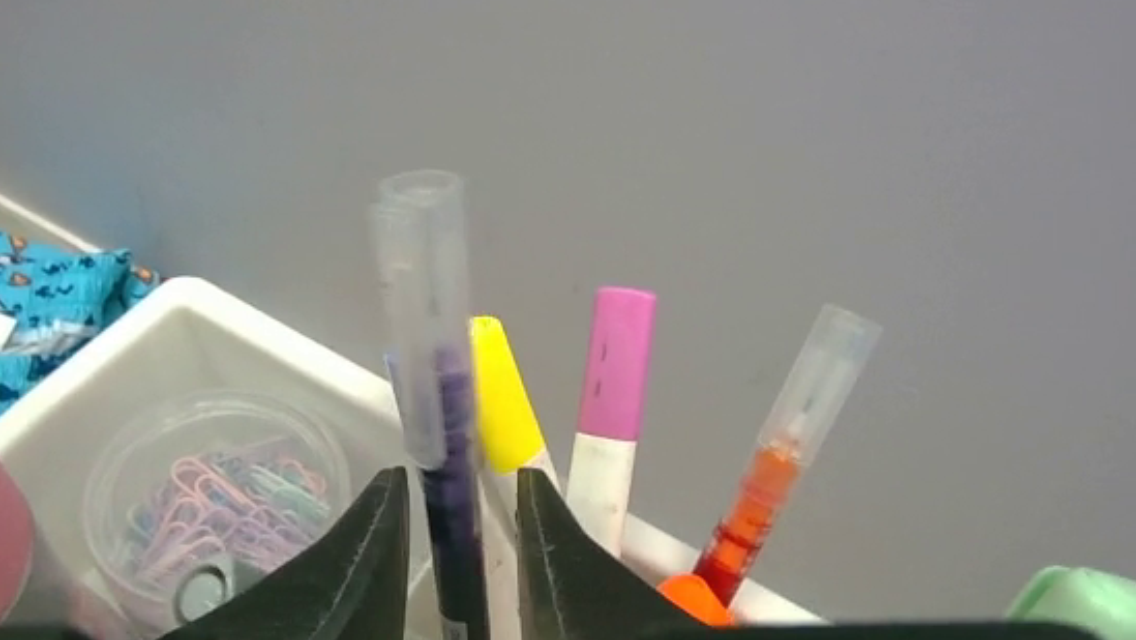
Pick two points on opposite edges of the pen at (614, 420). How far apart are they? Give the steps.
Real size ≈ 1.3 cm
Opposite edges: (579, 415), (640, 425)
Size in the image = √((640 − 579)² + (425 − 415)²) = 62 px
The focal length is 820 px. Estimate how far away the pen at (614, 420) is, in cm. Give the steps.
Depth = focal length × real size ÷ size in the image = 820 × 1.3 ÷ 62 = 17.2 cm
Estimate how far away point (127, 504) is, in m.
0.189
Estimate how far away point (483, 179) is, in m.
0.352
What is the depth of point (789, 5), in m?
0.244
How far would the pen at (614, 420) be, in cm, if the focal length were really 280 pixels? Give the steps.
Depth = focal length × real size ÷ size in the image = 280 × 1.3 ÷ 62 = 5.9 cm
